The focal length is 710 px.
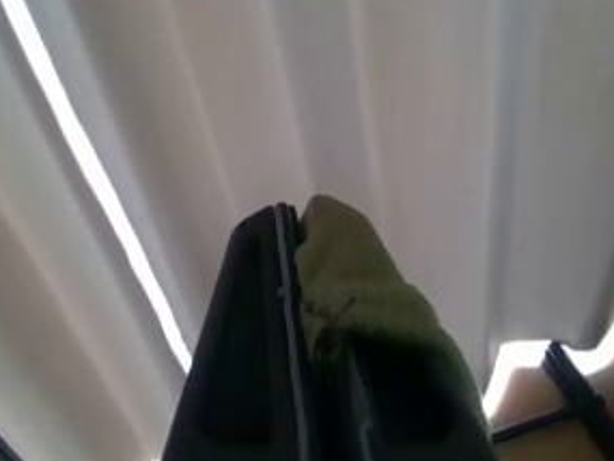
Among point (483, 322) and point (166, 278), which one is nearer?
point (166, 278)

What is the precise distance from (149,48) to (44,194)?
0.178 meters

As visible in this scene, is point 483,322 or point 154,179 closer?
point 154,179

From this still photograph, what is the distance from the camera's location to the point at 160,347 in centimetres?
87.5

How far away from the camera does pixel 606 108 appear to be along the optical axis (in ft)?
2.816

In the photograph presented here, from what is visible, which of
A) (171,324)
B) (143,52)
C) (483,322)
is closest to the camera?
(143,52)

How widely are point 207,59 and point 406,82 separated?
0.213 m

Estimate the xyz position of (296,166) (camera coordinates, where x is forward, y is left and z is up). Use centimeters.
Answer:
(75.6, 1.3, 6.7)

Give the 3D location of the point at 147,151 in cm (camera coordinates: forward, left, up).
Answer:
(68.0, 15.5, 7.7)

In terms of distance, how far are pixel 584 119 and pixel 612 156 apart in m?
0.080

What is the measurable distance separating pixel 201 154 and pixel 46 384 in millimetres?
394

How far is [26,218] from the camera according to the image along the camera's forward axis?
0.736 metres

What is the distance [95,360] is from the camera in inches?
36.89

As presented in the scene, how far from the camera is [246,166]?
762mm

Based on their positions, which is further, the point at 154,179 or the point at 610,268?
the point at 610,268

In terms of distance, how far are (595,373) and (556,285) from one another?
0.211 meters

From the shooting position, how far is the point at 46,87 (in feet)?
1.918

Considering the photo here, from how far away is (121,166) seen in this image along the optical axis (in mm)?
664

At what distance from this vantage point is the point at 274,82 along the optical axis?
0.676 m

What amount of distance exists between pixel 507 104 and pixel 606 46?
4.78 inches

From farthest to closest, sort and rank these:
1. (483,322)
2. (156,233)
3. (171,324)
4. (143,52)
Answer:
(483,322) → (171,324) → (156,233) → (143,52)

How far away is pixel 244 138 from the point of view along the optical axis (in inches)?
28.90

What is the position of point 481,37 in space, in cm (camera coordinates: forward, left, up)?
(70.7, -16.7, 18.6)
